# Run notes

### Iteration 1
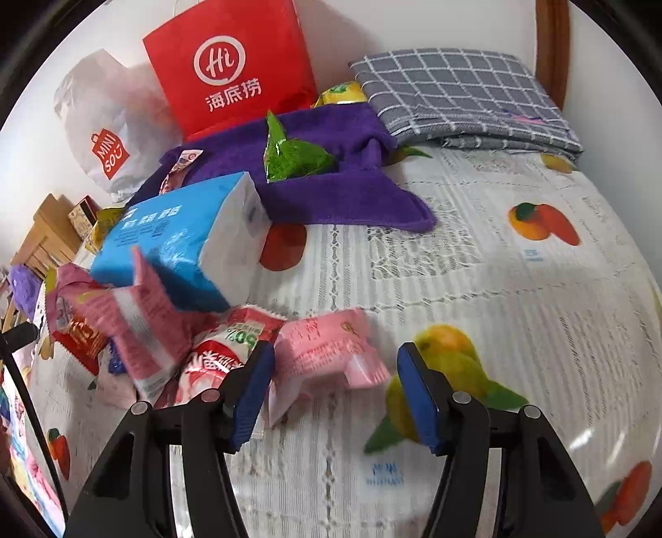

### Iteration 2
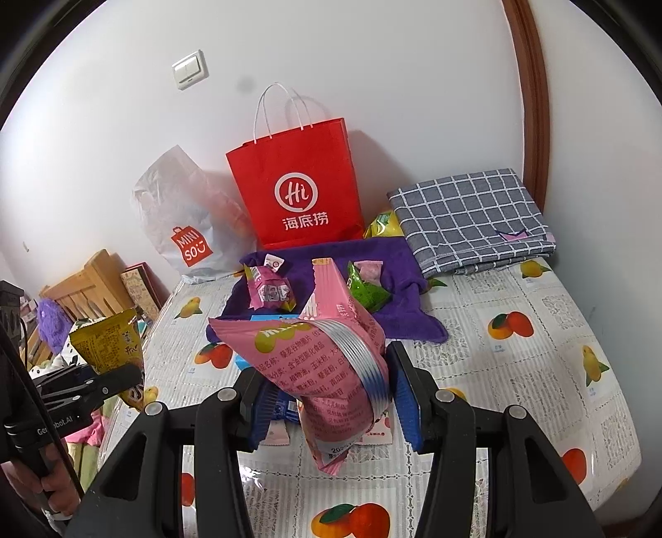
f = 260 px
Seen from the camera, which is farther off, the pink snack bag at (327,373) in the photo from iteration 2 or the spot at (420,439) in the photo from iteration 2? The pink snack bag at (327,373) in the photo from iteration 2.
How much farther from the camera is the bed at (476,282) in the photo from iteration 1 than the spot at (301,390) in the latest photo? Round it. 6cm.

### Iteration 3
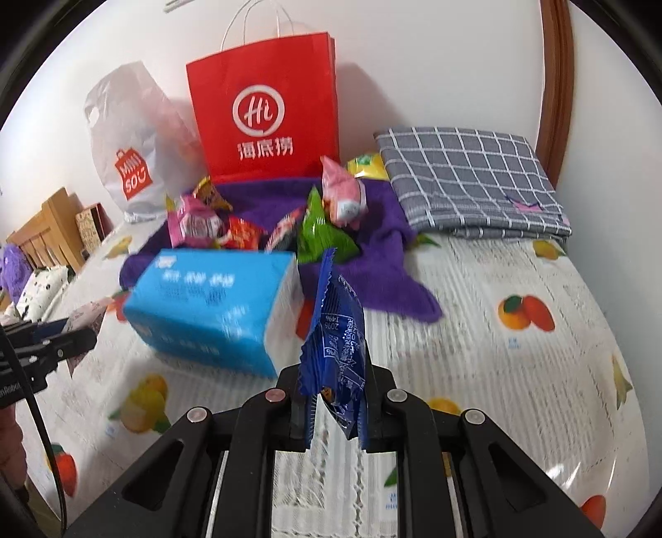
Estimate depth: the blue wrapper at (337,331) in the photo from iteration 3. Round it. About 9cm.
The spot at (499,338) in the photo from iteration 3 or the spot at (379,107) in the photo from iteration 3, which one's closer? The spot at (499,338) in the photo from iteration 3.
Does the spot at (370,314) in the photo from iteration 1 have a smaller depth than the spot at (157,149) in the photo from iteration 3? Yep.
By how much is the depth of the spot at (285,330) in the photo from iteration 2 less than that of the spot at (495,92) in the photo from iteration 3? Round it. 24cm.
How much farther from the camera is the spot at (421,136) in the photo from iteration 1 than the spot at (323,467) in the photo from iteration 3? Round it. 9cm.
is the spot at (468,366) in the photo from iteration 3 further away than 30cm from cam Nope.
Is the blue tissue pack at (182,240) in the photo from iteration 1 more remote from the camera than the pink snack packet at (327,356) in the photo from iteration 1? Yep.
